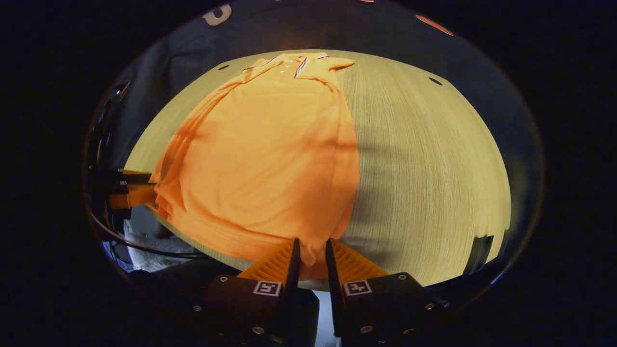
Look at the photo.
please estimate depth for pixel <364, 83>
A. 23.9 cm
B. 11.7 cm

A.

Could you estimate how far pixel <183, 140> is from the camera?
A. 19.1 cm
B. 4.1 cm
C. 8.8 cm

A.

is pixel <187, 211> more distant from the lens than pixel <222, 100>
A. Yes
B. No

B.

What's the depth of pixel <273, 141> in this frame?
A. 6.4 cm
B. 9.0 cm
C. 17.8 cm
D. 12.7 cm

C.

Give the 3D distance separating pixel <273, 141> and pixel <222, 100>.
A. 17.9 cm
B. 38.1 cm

A.

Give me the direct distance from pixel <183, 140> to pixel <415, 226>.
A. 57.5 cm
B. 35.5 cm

B.

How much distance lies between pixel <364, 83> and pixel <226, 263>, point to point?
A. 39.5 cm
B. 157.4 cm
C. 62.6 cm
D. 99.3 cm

A.

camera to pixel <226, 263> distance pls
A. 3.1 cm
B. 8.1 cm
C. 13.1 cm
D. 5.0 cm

C.

